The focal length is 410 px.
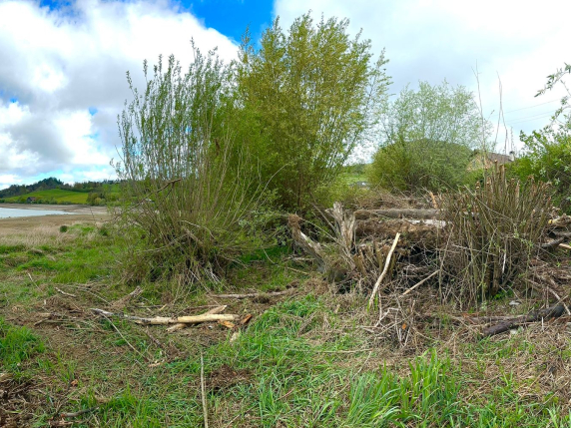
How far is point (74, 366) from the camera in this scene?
3.86m

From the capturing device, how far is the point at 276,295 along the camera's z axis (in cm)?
597

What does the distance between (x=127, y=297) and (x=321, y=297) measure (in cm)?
293

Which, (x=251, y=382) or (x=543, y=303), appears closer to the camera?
(x=251, y=382)

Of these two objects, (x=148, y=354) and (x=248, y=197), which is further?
(x=248, y=197)

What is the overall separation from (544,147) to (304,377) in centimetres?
664

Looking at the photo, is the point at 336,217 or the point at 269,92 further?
the point at 269,92

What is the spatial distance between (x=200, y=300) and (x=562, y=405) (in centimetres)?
441

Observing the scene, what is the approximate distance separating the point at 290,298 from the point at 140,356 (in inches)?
85.7

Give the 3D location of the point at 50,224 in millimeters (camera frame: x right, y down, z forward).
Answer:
(-12391, 573, 20824)

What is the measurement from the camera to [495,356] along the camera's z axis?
12.5ft

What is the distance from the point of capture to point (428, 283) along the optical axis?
17.9 ft

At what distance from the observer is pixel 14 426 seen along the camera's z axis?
119 inches

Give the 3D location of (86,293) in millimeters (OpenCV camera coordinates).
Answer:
(-3146, 1259, 6272)

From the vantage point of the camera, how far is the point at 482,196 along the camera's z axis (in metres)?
5.14

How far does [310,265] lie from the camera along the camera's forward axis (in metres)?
7.63

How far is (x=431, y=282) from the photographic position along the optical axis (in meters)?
5.50

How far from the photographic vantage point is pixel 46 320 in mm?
5048

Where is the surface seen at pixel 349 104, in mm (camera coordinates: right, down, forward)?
(1563, -2692, 10098)

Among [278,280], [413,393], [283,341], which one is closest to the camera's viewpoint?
[413,393]

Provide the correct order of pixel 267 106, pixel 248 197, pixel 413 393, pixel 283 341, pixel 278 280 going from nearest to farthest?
pixel 413 393, pixel 283 341, pixel 278 280, pixel 248 197, pixel 267 106

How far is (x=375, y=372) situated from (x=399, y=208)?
216 inches

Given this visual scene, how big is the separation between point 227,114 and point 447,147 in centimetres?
1048
